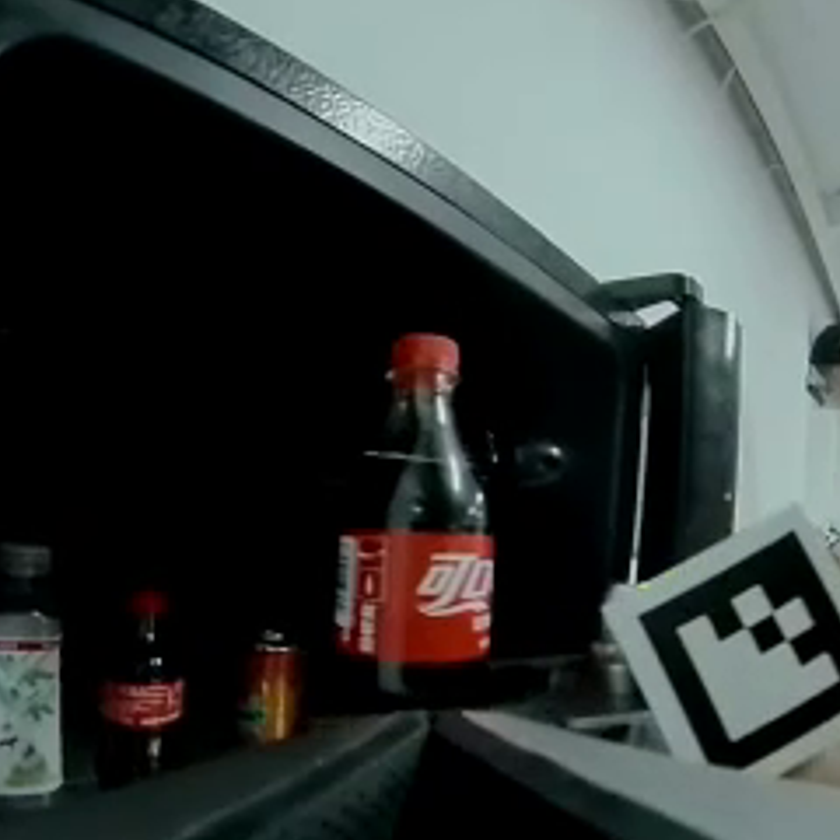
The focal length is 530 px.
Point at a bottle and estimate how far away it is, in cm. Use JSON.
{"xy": [414, 593], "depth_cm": 18.5}
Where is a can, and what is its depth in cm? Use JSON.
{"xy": [274, 663], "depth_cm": 42.0}
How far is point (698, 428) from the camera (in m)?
0.283
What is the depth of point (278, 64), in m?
0.135
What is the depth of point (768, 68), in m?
1.746
